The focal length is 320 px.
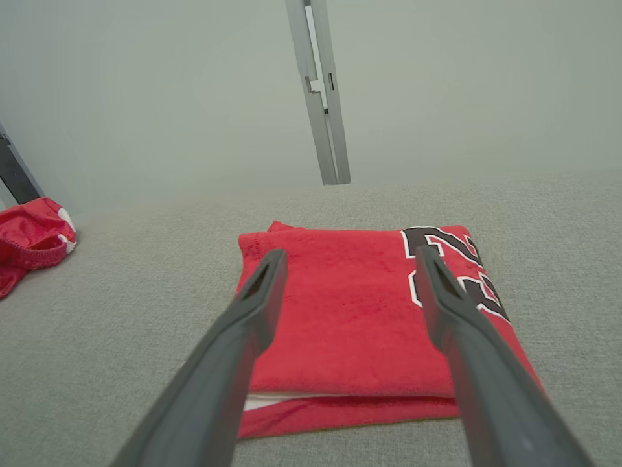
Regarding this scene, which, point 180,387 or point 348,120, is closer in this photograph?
point 180,387

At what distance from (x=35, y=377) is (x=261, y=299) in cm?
32.4

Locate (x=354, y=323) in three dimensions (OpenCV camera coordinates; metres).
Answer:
(0.030, 0.061, 0.214)

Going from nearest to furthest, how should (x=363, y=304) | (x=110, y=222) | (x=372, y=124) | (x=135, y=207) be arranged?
(x=363, y=304)
(x=110, y=222)
(x=135, y=207)
(x=372, y=124)

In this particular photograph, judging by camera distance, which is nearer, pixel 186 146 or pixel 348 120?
pixel 348 120

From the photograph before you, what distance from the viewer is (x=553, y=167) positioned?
0.678 metres

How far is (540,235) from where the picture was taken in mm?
292

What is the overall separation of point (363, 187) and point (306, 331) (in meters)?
0.296

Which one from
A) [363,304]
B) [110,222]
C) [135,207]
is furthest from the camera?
[135,207]

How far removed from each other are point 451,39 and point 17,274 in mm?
819

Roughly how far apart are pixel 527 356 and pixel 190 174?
3.072 ft

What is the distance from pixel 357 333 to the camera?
208 mm

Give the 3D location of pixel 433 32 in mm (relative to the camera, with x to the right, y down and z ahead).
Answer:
(245, -405, 615)

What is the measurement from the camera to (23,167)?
110.5 centimetres

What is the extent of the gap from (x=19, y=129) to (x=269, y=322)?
4.404ft

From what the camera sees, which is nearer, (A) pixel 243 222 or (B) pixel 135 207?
(A) pixel 243 222

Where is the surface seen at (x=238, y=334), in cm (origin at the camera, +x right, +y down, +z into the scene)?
(-1.7, 2.4, 7.6)

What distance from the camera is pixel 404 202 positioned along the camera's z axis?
15.78 inches

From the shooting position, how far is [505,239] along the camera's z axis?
297 mm

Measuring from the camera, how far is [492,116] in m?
0.663

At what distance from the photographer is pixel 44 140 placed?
1.026 meters

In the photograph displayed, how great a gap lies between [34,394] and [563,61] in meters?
0.920

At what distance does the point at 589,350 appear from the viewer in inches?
7.45
